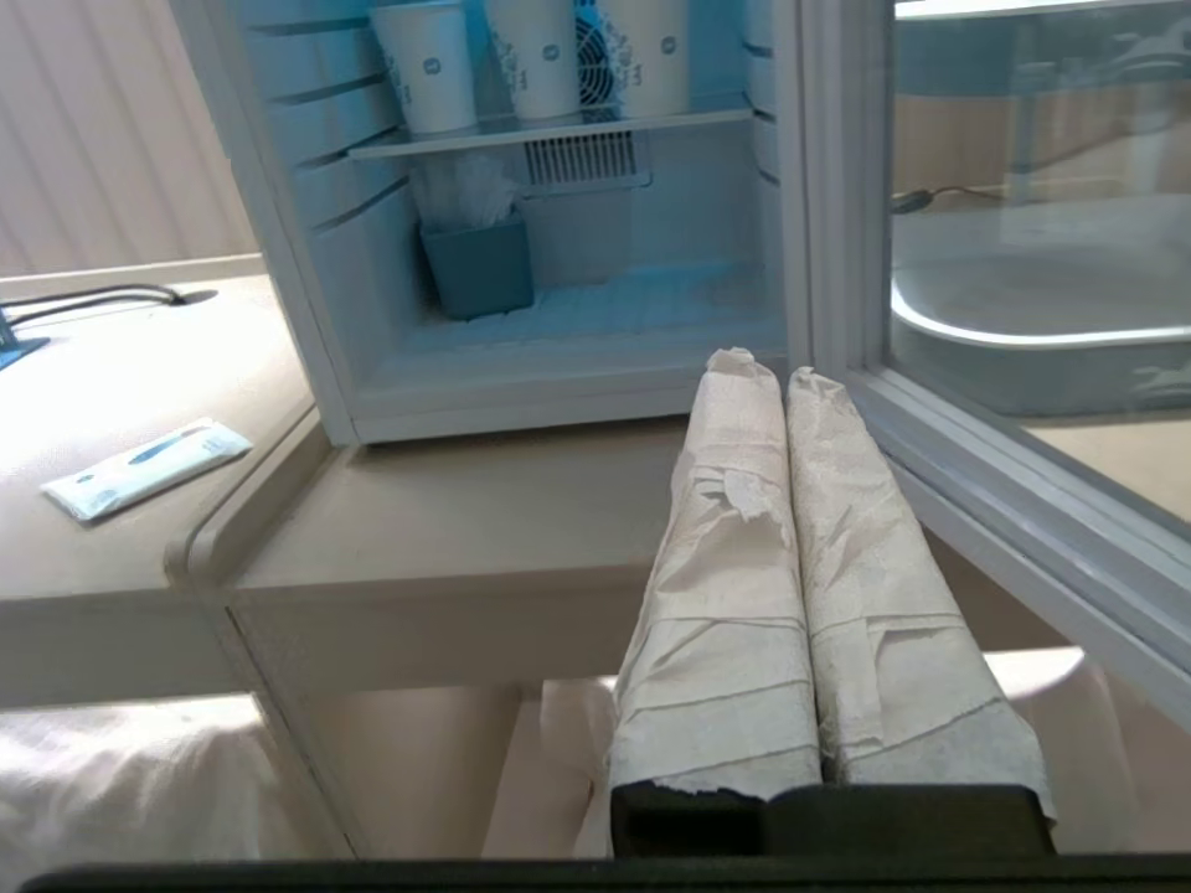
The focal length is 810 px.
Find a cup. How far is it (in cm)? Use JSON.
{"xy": [423, 41], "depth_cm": 58.8}
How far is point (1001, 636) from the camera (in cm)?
51.0
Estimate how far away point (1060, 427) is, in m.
0.40
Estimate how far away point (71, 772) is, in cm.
77.8
